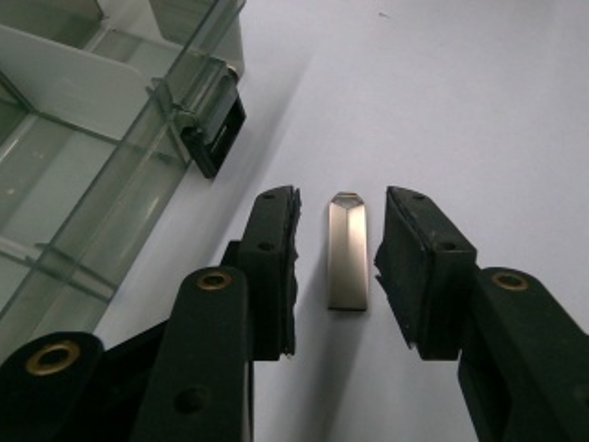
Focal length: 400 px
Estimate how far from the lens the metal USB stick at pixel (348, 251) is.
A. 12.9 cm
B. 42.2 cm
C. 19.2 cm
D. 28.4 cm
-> A
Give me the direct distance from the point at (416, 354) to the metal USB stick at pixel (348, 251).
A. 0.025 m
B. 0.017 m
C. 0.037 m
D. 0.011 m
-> C
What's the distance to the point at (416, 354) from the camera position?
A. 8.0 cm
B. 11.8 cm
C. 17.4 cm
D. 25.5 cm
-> B
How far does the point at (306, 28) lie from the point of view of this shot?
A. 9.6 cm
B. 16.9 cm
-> B
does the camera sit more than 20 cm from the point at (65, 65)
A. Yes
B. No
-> B
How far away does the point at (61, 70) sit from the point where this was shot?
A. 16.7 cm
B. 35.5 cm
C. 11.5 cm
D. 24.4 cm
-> C
